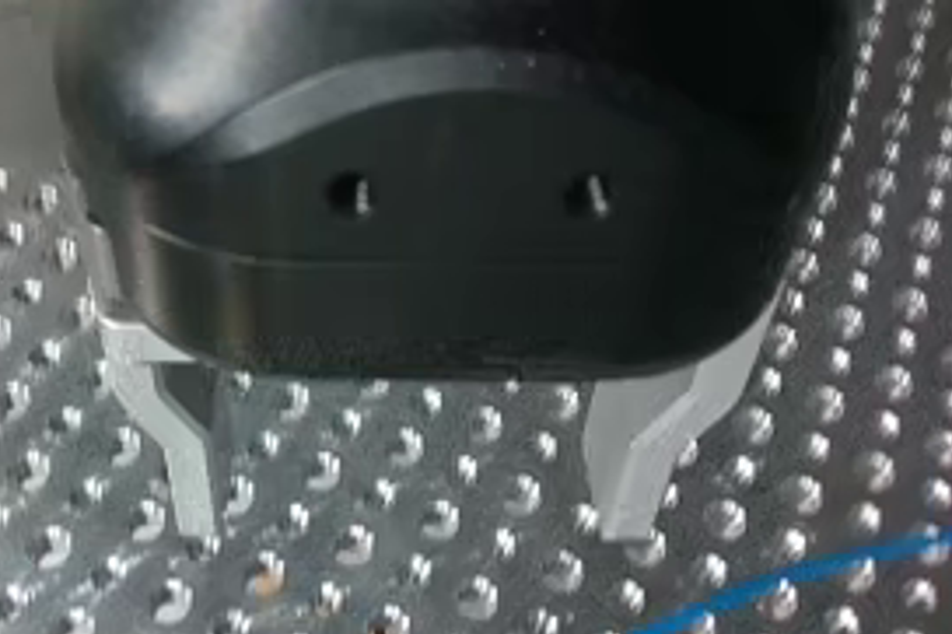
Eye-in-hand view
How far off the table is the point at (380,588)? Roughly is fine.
0 millimetres
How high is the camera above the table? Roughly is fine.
200 millimetres
